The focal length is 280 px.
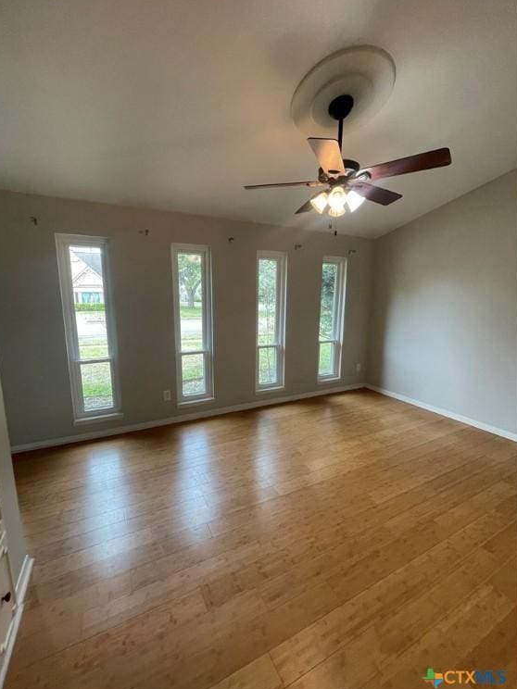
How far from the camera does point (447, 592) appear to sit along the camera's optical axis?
5.01 ft

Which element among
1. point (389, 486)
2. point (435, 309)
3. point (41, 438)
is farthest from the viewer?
point (435, 309)

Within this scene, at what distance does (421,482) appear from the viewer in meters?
2.44

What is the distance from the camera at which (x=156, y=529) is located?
1.91 metres

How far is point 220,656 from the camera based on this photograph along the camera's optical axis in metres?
1.23

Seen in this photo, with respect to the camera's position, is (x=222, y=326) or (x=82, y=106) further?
(x=222, y=326)

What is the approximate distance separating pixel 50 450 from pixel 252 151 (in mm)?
3522

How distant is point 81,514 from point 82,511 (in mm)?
28

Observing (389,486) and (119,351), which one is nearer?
(389,486)

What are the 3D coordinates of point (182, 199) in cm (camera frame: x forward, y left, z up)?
(298, 83, 157)

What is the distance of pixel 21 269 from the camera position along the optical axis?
8.60ft

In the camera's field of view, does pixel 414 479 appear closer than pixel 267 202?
Yes

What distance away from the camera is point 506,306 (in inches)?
126

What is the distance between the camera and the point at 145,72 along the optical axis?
1.63 metres

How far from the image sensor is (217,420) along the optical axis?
3623mm

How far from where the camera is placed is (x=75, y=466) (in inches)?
103

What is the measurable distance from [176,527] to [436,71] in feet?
11.6

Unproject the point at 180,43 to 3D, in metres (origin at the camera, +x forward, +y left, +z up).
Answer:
(1.50, 0.43, 1.63)

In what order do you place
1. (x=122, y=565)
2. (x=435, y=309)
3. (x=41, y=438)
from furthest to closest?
1. (x=435, y=309)
2. (x=41, y=438)
3. (x=122, y=565)

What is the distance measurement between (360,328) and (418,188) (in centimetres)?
221

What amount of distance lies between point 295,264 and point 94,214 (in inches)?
100.0

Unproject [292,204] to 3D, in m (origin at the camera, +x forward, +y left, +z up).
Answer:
(3.32, -0.40, 1.68)

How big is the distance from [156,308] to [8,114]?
1862 mm
